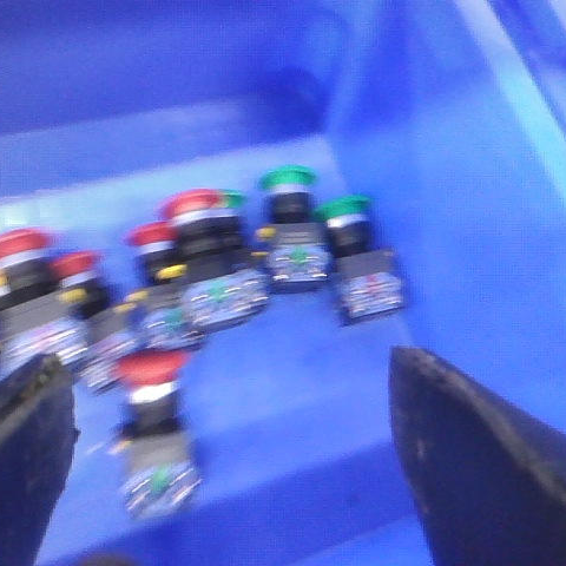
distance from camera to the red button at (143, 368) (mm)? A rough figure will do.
~290 mm
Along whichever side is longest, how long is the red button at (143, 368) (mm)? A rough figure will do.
~32 mm
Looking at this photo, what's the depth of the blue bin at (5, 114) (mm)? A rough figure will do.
~359 mm
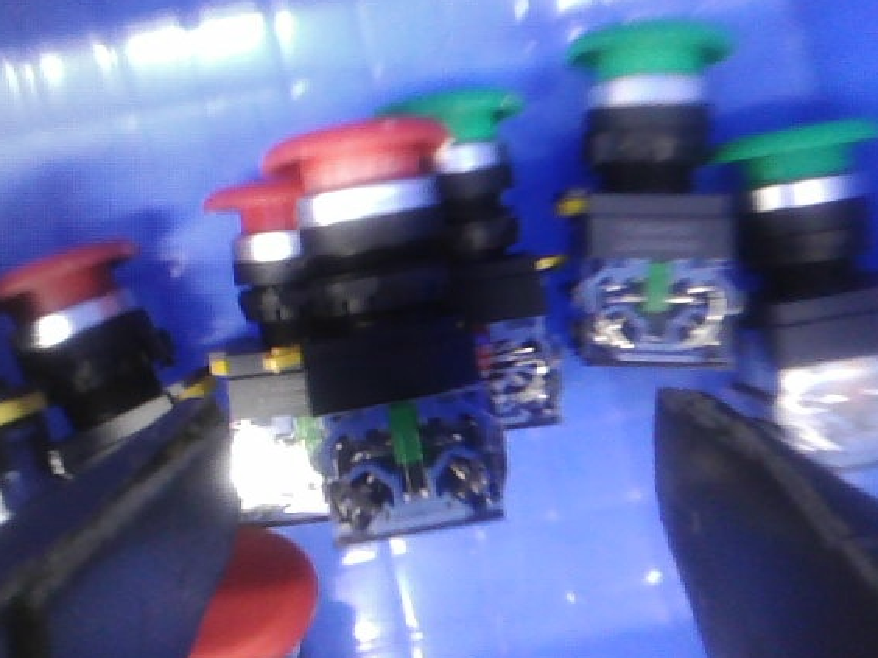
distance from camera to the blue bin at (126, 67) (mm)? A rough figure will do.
~198 mm
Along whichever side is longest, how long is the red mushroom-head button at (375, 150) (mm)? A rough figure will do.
~37 mm
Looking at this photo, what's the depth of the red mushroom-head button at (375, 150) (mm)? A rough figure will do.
~145 mm
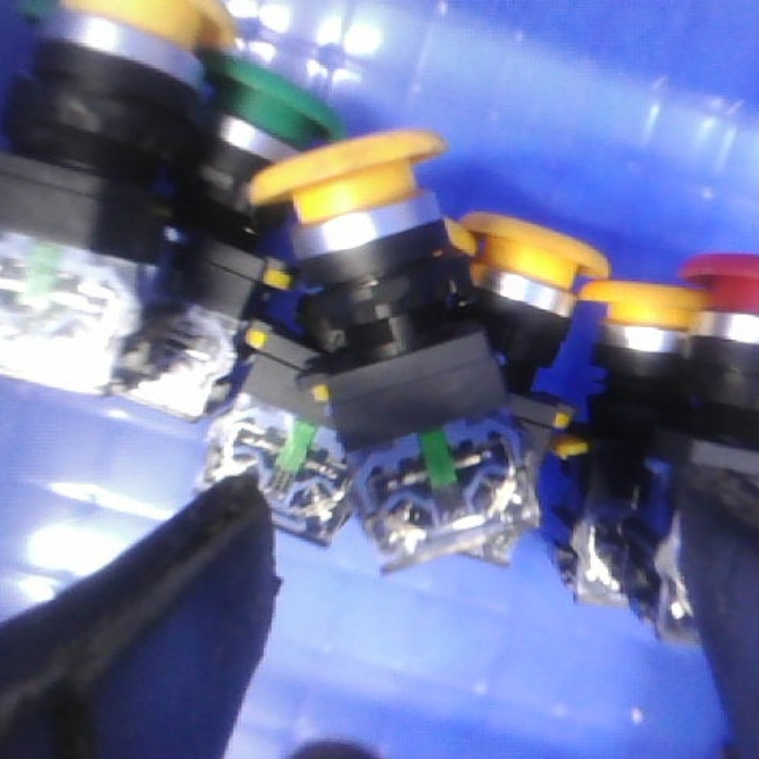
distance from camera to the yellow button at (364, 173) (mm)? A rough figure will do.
~139 mm
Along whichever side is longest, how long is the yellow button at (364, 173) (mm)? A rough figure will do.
~36 mm
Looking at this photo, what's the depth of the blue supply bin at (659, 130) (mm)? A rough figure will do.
~212 mm
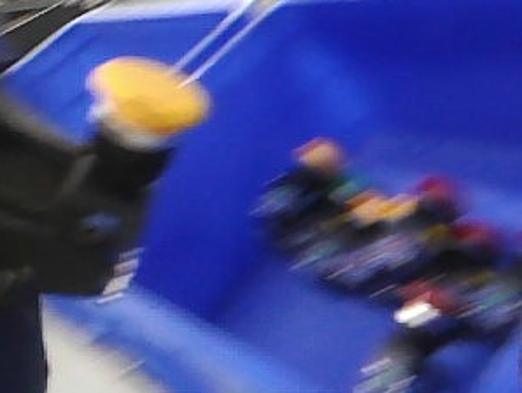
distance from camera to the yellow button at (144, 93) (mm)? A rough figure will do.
~272 mm
